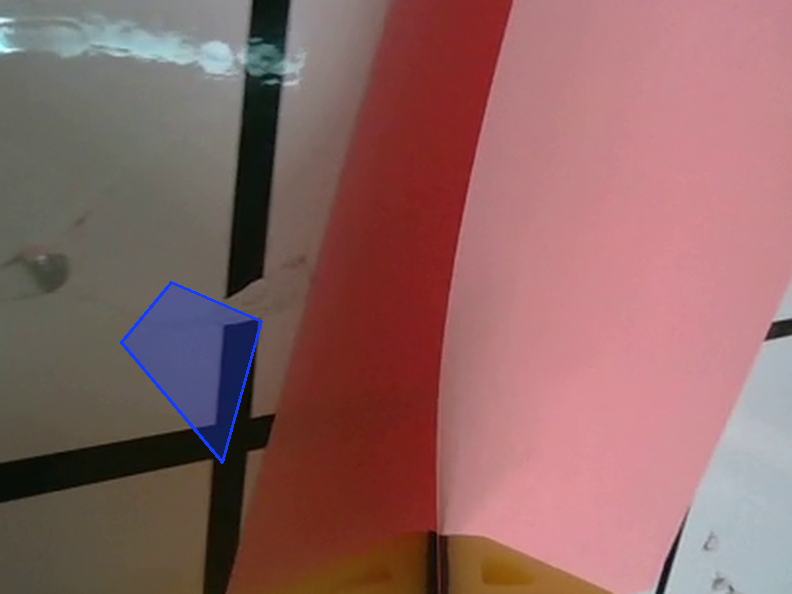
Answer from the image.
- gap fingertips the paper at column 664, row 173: 0.064m
